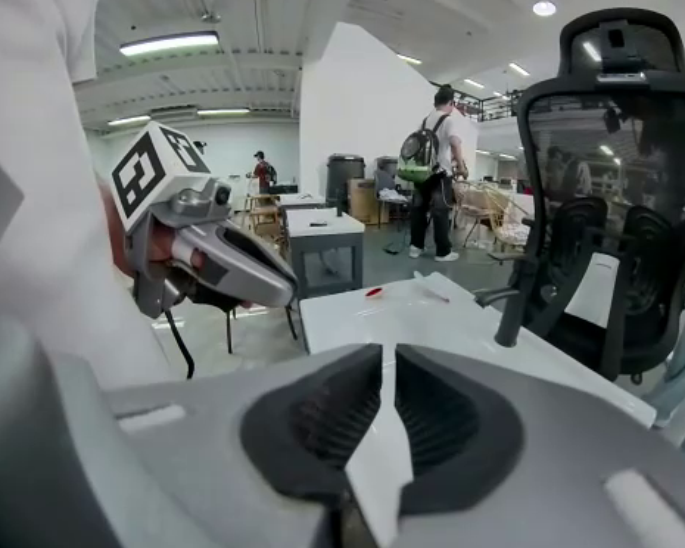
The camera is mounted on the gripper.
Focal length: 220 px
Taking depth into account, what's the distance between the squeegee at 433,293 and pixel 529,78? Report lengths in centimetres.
694.7 cm
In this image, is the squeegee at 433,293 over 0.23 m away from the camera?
yes
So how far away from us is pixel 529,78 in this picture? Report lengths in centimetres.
297.9 cm
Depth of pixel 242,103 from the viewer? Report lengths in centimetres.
387.4 cm
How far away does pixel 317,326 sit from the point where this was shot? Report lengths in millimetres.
483 mm
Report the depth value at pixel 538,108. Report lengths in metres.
0.294 m
